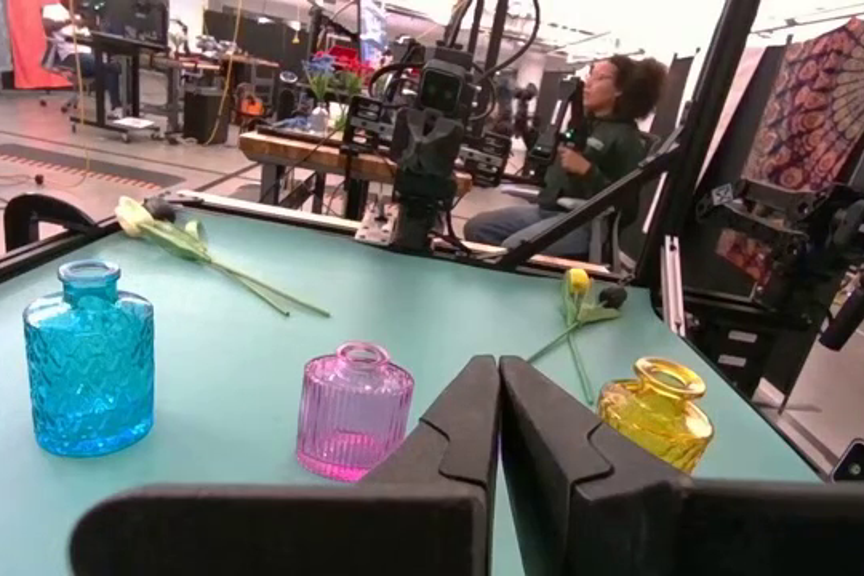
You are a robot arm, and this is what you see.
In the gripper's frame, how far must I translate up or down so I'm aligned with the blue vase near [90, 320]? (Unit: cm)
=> You'd move 6.1 cm down.
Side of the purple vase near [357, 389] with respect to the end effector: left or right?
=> Should be left.
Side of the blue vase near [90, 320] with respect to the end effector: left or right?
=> Should be left.
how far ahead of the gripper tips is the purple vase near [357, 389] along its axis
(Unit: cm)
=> 17.9 cm or so.
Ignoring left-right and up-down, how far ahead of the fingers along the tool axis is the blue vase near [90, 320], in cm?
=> Close to 17.4 cm.
